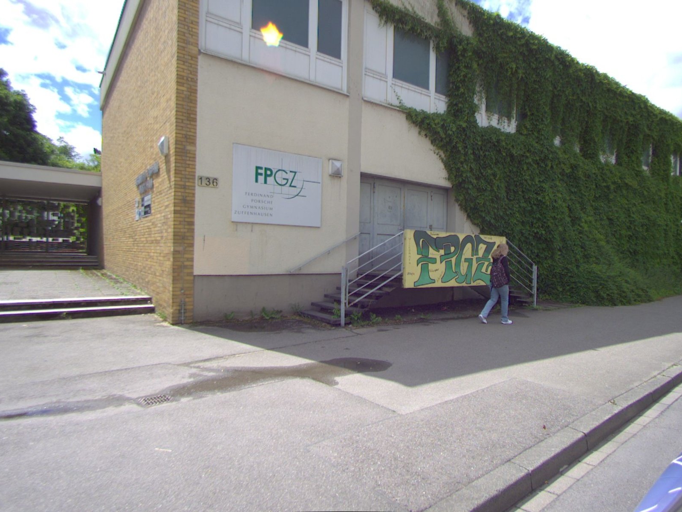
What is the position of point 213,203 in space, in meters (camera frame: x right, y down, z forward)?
(-2.38, -0.95, 7.94)

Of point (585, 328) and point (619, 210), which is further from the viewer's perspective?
point (619, 210)

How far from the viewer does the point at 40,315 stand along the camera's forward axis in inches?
305

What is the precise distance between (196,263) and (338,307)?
275 cm

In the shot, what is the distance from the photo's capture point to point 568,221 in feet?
46.4

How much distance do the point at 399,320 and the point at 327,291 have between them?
1811 mm

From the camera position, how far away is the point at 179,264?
25.1ft

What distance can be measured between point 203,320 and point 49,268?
12214 mm

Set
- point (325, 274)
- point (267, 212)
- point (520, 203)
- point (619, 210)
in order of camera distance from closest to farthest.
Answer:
point (267, 212)
point (325, 274)
point (520, 203)
point (619, 210)

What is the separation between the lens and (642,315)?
10828 millimetres

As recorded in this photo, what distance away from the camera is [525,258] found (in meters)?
13.4

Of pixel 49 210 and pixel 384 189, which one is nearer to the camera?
pixel 384 189

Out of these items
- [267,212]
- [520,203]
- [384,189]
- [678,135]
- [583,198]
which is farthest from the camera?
[678,135]

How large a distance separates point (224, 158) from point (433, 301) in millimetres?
6470

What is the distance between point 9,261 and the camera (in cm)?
1750

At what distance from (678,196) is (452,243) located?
1823cm

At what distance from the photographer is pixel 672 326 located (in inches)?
368

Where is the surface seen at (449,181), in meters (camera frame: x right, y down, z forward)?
(2.99, -1.98, 11.59)

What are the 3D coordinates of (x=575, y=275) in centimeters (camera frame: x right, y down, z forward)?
(762, 60, 1367)

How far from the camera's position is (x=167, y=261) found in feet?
26.3

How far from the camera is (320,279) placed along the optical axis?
933 centimetres

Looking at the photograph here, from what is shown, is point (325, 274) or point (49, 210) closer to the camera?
point (325, 274)

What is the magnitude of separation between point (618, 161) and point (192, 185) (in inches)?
672
